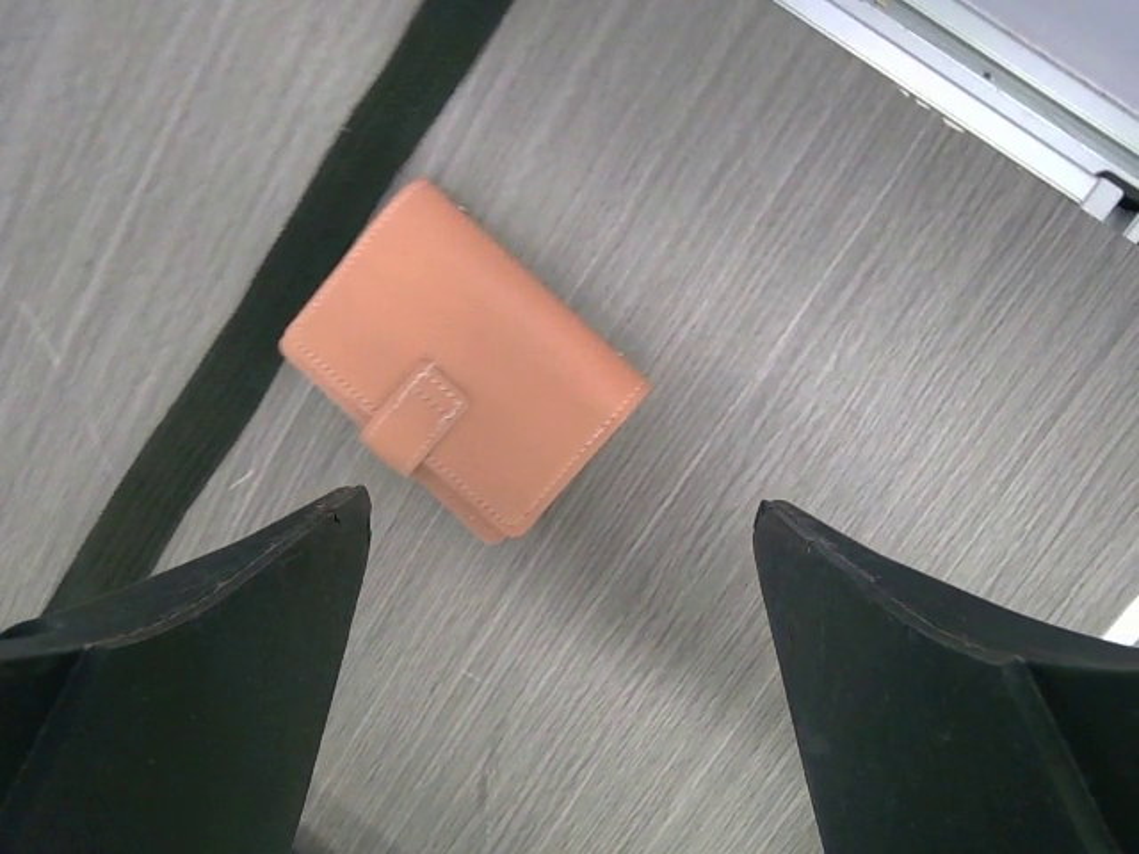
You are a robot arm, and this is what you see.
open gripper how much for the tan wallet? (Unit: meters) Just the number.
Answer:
0.10
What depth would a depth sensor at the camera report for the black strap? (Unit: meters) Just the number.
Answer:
0.26
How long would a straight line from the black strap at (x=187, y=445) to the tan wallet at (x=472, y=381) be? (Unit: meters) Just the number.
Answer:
0.12
